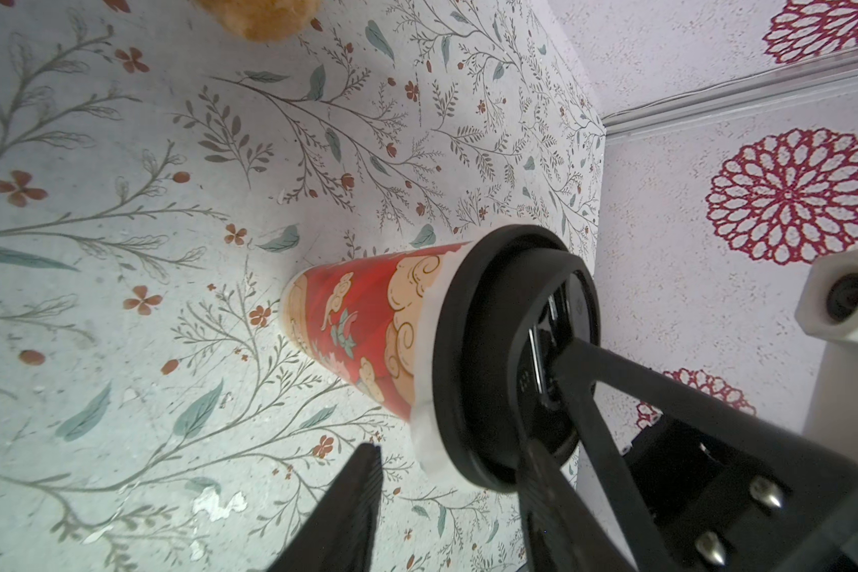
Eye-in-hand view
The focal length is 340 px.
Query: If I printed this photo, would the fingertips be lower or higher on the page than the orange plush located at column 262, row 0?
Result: lower
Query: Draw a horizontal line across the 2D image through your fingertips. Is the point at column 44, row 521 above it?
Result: no
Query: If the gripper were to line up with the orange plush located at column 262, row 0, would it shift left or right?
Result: left
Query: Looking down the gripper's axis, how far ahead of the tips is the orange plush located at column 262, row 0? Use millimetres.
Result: 139 millimetres
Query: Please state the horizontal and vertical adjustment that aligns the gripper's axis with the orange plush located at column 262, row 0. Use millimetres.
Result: 93 millimetres to the left / 121 millimetres up
